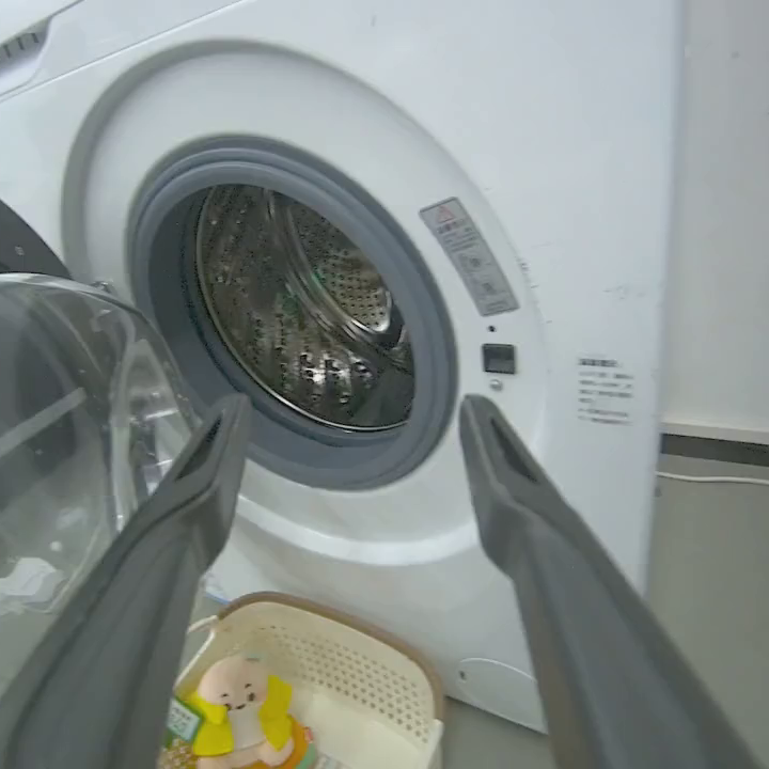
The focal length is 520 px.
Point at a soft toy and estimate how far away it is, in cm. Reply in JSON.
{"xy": [240, 701], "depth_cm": 54.7}
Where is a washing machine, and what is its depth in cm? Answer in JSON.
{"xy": [355, 179], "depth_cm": 34.5}
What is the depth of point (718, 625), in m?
0.625
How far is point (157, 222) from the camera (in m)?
0.460
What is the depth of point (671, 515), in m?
0.777
